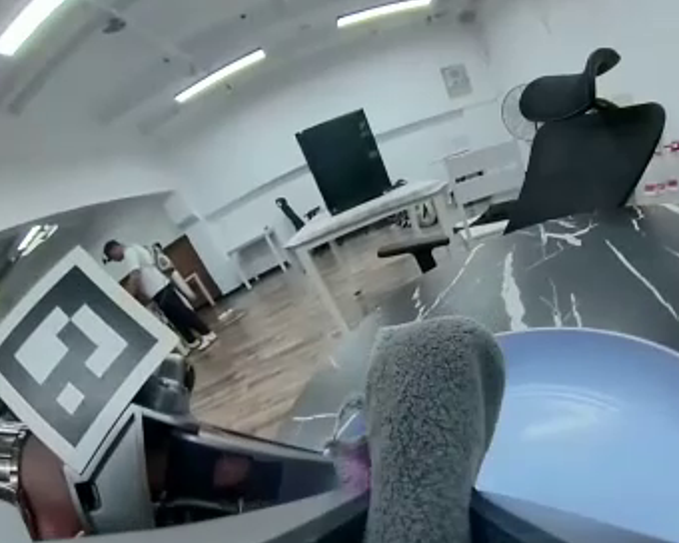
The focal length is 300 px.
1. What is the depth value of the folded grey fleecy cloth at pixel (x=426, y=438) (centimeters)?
7.8 centimeters.
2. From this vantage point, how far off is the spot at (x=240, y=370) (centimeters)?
252.5 centimeters.
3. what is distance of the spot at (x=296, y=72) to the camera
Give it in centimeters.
453.0 centimeters.
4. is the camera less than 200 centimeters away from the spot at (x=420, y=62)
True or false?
False.
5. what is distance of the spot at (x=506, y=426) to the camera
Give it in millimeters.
154 millimeters.
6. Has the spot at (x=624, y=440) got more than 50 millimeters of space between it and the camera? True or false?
True.
